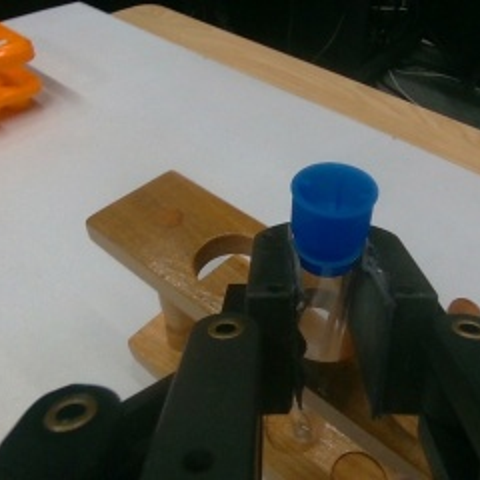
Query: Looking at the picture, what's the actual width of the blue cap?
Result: Approximately 1.2 centimeters.
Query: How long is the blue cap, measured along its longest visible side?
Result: It's about 2.0 centimeters long.
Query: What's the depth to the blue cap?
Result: Maybe 7.1 centimeters.
